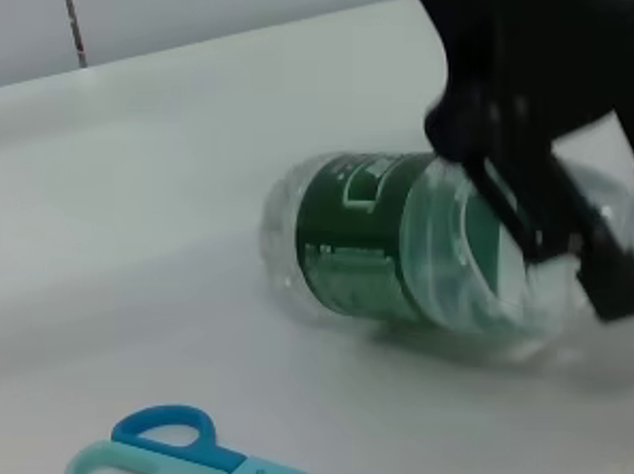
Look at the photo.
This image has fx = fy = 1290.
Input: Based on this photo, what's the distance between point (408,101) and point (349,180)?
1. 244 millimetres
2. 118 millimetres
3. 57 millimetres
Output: 1. 244 millimetres
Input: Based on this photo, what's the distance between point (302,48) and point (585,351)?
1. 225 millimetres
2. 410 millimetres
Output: 2. 410 millimetres
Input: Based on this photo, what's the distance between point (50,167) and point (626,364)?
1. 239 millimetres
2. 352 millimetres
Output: 2. 352 millimetres
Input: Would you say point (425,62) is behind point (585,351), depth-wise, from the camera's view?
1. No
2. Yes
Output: 2. Yes
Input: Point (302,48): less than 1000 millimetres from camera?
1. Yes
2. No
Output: 1. Yes
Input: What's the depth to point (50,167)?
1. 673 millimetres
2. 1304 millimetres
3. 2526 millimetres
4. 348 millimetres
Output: 1. 673 millimetres
